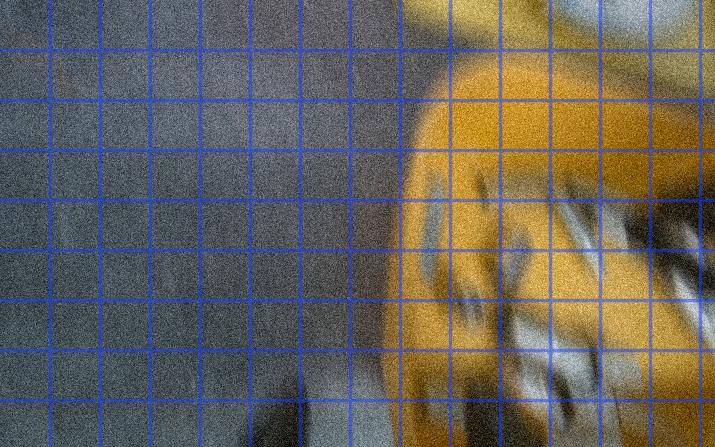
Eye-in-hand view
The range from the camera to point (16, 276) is 139 millimeters.
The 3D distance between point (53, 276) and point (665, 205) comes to 257 millimeters.
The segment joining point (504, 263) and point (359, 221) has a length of 77 millimeters.
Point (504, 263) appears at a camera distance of 156 millimeters.
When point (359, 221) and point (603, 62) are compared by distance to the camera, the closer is point (359, 221).
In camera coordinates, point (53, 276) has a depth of 141 millimeters.
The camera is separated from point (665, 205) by 126 millimeters.
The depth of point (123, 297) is 143 millimeters.
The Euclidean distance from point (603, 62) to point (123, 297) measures 305 millimeters.
